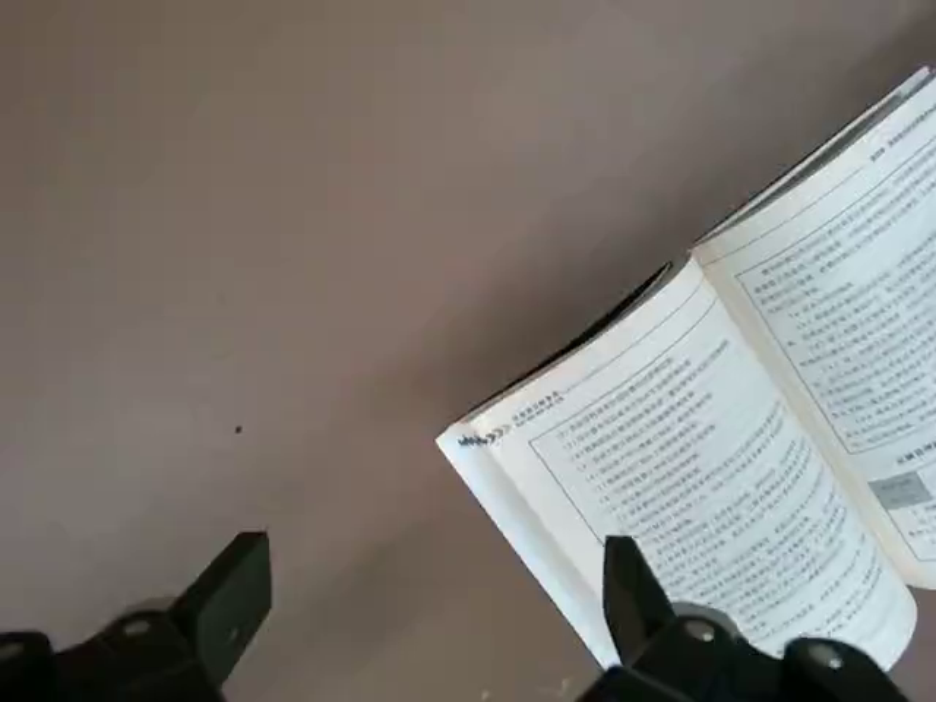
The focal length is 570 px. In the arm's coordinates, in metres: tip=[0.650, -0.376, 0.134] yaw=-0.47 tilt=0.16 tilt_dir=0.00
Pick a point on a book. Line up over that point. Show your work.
Book: at (739, 423)
Where the gripper would land: (421, 443)
Gap right in the picture ≈ 0.152 m
Gap up in the picture ≈ 0.012 m
Picture right, in the arm's axes = (cos(yaw), sin(yaw)) = (cos(-0.47), sin(-0.47)) = (0.892, -0.453)
Picture up, in the arm's axes = (-sin(yaw), cos(yaw)) = (0.453, 0.892)
Move = gap right · picture right + gap up · picture up = 0.152 · (0.892, -0.453) + 0.012 · (0.453, 0.892) = (0.141, -0.058) m
Target = tip + move = (0.650, -0.376) + (0.141, -0.058) = (0.791, -0.434) m
Length of the move = √(0.141² + (-0.058)²) = 0.152 m
Lined up before the move (within 0.02 m)? 0.152 ≥ 0.02, so no
